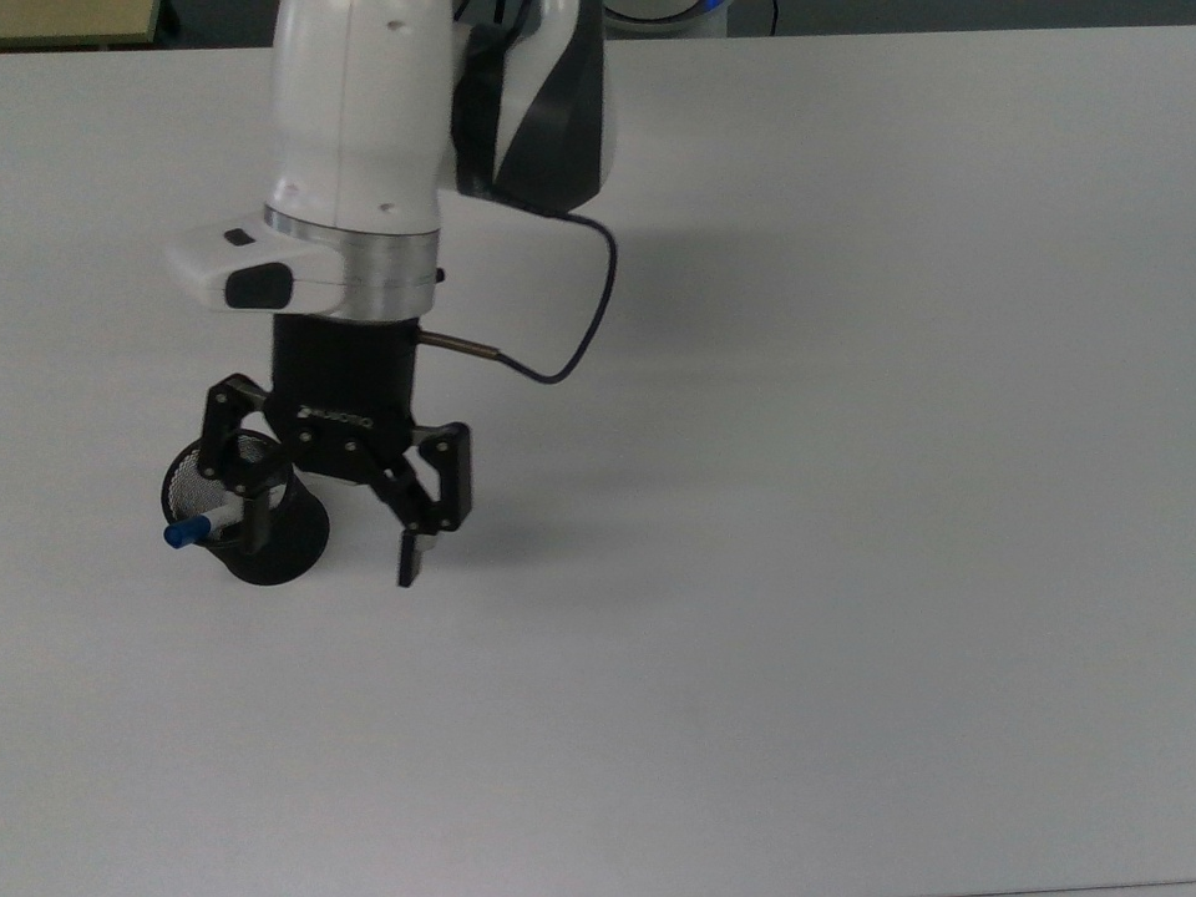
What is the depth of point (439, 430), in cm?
62.7
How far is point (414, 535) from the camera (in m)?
0.639
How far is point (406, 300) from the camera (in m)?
0.578
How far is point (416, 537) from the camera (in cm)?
64.5
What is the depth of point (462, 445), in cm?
63.4
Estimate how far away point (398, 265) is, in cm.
56.5
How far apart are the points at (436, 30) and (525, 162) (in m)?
0.103
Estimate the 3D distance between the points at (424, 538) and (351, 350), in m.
0.125
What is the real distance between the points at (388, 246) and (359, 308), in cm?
3.5
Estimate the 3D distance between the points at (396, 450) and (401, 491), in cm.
2.5
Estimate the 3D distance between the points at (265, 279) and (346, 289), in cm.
3.8
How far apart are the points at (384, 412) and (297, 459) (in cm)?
6.0
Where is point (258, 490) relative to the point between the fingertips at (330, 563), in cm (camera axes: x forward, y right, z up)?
-1.8, -3.5, 4.5
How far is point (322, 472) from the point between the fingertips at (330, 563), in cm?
6.5
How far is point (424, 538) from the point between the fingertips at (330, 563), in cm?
6.6
